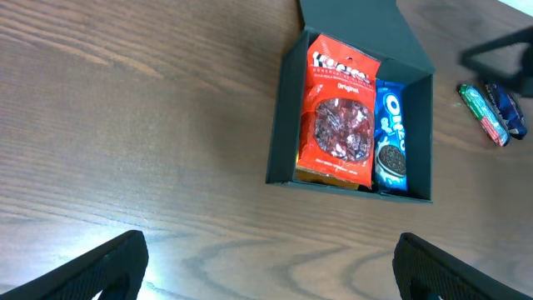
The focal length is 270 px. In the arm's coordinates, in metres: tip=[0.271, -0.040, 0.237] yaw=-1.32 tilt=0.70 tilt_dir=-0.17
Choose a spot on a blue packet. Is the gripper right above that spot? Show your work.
Blue packet: at (389, 134)
Going straight down, the gripper lands at: (199, 211)
Offset right in the picture ≈ 0.248 m
Offset up in the picture ≈ 0.105 m
Picture right, in the arm's axes = (cos(yaw), sin(yaw)) = (cos(-1.32), sin(-1.32)) = (0.248, -0.969)
Picture up, in the arm's axes = (-sin(yaw), cos(yaw)) = (0.969, 0.248)
Move = offset right * picture right + offset up * picture up = 0.248 * (0.248, -0.969) + 0.105 * (0.969, 0.248) = (0.163, -0.214) m
Goal = tip + move = (0.271, -0.040) + (0.163, -0.214) = (0.434, -0.254) m
Length of the move = sqrt(0.163^2 + (-0.214)^2) = 0.269 m
Lined up (within 0.02 m)? 0.269 >= 0.02, so no
